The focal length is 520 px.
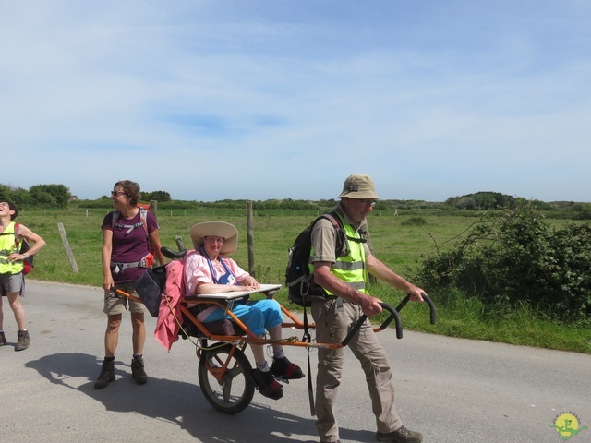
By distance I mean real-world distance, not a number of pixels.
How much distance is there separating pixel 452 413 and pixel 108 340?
11.1ft

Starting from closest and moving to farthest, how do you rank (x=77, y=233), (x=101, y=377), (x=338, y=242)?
(x=338, y=242) < (x=101, y=377) < (x=77, y=233)

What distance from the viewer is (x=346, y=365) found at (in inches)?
221

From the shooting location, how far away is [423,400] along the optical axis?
4641 mm

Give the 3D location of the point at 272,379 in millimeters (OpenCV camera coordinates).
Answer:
(-186, 1300, 4227)

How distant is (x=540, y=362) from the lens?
221 inches

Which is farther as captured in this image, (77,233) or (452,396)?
(77,233)

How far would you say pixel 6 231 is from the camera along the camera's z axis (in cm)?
654

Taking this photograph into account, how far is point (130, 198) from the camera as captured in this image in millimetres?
5262

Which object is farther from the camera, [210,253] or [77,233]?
[77,233]

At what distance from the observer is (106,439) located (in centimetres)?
400

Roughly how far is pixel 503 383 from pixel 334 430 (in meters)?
2.15

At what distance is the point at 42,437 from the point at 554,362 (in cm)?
505

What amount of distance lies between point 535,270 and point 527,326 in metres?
0.94

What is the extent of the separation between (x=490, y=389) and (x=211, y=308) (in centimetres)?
274

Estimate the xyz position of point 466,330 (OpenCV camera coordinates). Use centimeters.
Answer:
(222, 142, 668)

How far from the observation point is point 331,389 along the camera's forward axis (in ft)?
12.3

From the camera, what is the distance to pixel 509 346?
621 cm

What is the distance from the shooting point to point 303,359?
5945mm

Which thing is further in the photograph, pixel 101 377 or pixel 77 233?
pixel 77 233

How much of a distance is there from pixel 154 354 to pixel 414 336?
3.27m

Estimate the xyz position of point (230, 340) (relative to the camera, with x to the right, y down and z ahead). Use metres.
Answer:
(-0.53, 0.97, 4.21)

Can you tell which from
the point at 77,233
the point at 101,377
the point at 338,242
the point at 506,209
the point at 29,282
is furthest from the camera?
the point at 77,233
